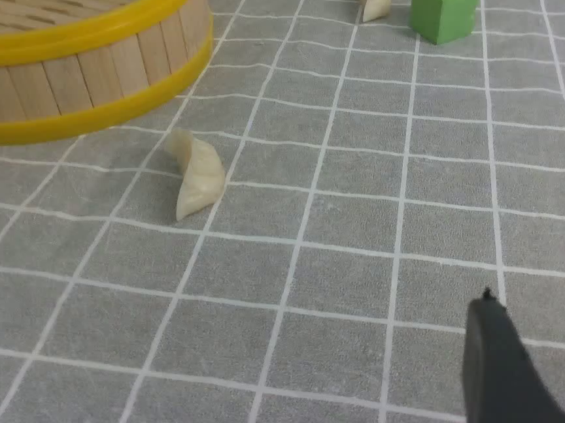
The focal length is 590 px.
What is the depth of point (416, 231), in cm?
30.1
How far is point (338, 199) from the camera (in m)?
0.320
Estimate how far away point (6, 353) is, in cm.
25.0
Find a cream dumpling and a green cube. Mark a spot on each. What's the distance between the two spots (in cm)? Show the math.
Cream dumpling: pixel (195, 174), depth ≈ 30.8 cm
Green cube: pixel (444, 8), depth ≈ 42.7 cm
Offset in the image plane ≈ 19.8 cm
Depth offset = 42.7 - 30.8 = 11.9 cm
Distance = √(offset in the image plane² + depth offset²) = √(19.8² + 11.9²) = 23.1 cm
